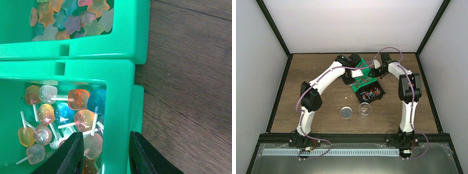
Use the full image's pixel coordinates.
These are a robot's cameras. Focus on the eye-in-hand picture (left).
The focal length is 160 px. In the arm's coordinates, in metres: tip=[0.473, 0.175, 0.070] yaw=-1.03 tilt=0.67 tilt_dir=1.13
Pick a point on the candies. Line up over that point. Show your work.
Candies: pixel (61, 116)
Spot straight below the gripper: (105, 141)
Error right in the picture: about -0.069 m
Error up in the picture: about 0.008 m
Picture right, in the arm's axes = (cos(yaw), sin(yaw)) = (cos(-1.03), sin(-1.03)) = (0.515, -0.857)
Picture up, in the arm's axes = (-sin(yaw), cos(yaw)) = (0.857, 0.515)
Move = error right * picture right + error up * picture up = -0.069 * (0.515, -0.857) + 0.008 * (0.857, 0.515) = (-0.029, 0.063) m
New position = tip + move = (0.473, 0.175) + (-0.029, 0.063) = (0.444, 0.238) m
Distance to move = sqrt((-0.029)^2 + 0.063^2) = 0.069 m
Lined up before the move (within 0.02 m)? 0.069 >= 0.02, so no
